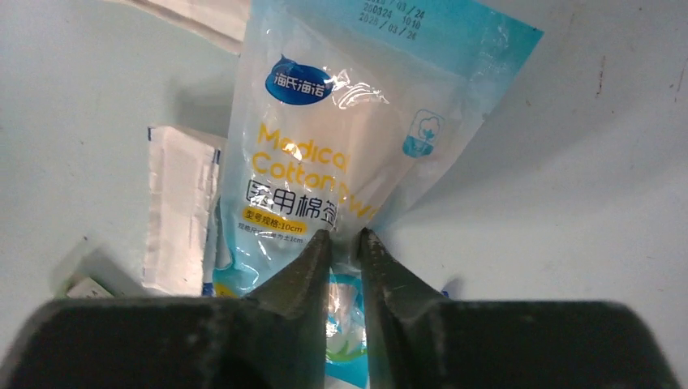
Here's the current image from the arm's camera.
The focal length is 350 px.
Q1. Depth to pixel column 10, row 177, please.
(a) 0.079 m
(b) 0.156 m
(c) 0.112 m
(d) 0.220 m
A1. b

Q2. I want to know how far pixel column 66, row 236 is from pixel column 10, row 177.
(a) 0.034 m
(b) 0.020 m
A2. a

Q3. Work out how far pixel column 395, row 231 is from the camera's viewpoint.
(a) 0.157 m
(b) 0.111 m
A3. a

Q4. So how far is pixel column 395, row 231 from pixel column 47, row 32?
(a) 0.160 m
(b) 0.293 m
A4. a

